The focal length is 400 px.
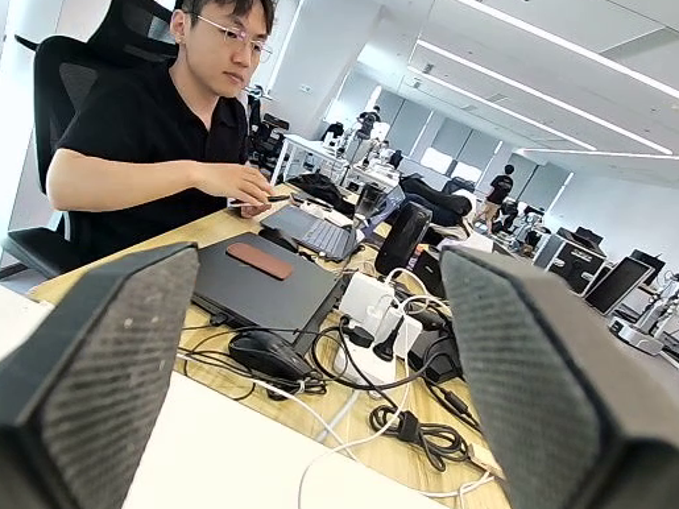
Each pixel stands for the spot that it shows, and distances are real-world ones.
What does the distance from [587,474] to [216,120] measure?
0.968m

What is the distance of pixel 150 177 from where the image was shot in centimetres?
71.1

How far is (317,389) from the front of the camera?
1.727 feet

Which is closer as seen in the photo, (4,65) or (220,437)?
(220,437)

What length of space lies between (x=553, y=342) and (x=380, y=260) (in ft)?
3.616

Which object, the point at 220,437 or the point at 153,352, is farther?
the point at 220,437

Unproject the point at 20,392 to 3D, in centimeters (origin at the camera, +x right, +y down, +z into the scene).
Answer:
(-4.0, 1.8, 4.9)

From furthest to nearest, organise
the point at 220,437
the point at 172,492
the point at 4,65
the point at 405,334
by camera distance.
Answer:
the point at 4,65 > the point at 405,334 > the point at 220,437 > the point at 172,492

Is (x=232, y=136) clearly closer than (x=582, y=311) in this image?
No

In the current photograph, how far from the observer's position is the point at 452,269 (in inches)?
3.74

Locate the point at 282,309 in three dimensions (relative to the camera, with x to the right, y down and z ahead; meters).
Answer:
(-0.092, 0.087, 0.637)

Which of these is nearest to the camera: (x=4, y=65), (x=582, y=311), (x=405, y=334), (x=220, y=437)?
(x=582, y=311)

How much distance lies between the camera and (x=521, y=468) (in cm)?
6.9

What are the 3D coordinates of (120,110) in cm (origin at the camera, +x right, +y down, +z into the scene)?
(-41.5, -27.4, 73.4)

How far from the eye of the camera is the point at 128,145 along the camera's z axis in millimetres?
736

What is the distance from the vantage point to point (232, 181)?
767 mm

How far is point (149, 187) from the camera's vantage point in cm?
71.2

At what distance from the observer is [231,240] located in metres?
0.836

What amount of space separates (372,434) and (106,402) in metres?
0.485

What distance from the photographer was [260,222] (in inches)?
41.48

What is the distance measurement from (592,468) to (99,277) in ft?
0.260

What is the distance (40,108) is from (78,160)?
0.891ft

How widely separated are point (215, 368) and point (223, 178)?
0.405 metres
